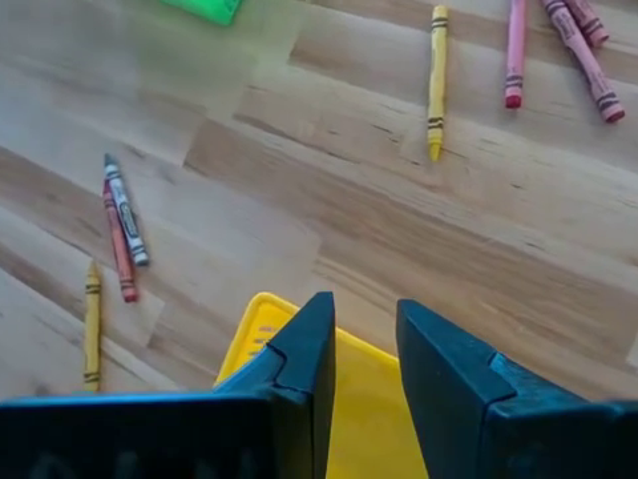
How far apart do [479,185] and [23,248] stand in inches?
13.51

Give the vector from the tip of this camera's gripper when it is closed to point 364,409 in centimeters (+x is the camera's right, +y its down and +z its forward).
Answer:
(1.1, 7.6, 13.1)

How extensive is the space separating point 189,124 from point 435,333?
271 millimetres

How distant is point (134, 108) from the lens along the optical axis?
1.070 feet

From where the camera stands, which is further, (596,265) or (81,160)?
(81,160)

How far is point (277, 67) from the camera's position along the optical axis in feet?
0.949

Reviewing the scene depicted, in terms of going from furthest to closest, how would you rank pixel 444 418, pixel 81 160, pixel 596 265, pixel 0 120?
pixel 0 120
pixel 81 160
pixel 596 265
pixel 444 418

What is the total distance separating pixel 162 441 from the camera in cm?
3.8

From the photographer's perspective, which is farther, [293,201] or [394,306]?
[293,201]

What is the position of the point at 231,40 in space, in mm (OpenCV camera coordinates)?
(-61, -139, 304)

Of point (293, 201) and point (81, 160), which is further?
point (81, 160)

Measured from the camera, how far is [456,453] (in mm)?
70

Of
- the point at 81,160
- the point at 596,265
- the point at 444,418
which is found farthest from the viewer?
the point at 81,160

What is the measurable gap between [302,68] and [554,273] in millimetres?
197

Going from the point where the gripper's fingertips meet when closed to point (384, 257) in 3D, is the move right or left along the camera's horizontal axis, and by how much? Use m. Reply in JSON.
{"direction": "right", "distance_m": 0.024}

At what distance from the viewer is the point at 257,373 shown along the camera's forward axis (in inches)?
2.66

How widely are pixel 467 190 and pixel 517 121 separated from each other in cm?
4.7

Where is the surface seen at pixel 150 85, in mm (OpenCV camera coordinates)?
(-124, -114, 323)

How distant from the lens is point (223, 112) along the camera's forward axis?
299mm

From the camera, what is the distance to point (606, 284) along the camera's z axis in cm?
21.2

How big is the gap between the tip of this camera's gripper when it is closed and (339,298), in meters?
0.150

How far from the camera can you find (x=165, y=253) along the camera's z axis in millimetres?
302

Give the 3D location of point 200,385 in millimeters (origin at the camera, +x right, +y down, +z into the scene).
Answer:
(-77, 94, 282)

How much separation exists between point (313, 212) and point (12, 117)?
285mm

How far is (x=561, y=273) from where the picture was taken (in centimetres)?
21.9

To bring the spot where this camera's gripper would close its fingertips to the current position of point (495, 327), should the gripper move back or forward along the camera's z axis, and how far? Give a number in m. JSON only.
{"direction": "forward", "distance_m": 0.118}

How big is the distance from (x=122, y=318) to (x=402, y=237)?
0.666ft
